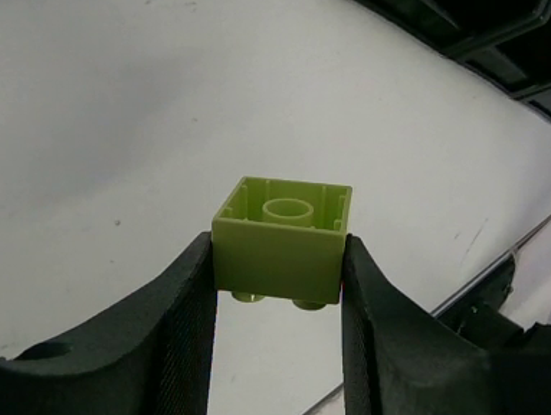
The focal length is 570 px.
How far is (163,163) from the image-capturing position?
0.953ft

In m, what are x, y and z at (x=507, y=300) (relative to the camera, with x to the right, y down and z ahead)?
(0.305, 0.122, 0.733)

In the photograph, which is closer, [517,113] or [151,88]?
[151,88]

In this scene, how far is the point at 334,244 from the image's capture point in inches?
4.97

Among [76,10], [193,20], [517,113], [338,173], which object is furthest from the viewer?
[517,113]

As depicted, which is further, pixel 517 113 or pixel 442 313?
pixel 442 313

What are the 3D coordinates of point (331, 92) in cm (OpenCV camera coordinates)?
(3.5, -7.2, 34.7)

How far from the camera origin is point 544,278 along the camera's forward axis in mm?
806

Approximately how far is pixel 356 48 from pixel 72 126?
18.0 centimetres

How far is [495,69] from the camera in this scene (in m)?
0.40

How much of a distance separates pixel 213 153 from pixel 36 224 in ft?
0.32

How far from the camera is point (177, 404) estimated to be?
3.88 inches

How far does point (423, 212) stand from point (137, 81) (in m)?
0.31

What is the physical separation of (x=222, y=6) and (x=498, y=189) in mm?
414

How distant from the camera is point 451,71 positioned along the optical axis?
42.4cm

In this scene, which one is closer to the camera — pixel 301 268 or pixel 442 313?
pixel 301 268

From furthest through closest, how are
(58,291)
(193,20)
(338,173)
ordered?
(338,173) → (58,291) → (193,20)

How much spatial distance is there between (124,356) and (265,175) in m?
0.27

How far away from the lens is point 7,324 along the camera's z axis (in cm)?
27.5

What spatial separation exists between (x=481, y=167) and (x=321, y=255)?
0.45 m

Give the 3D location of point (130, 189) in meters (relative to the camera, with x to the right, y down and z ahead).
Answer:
(-0.072, -0.009, 0.284)

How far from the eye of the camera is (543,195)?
0.68 meters

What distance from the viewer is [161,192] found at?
0.978ft
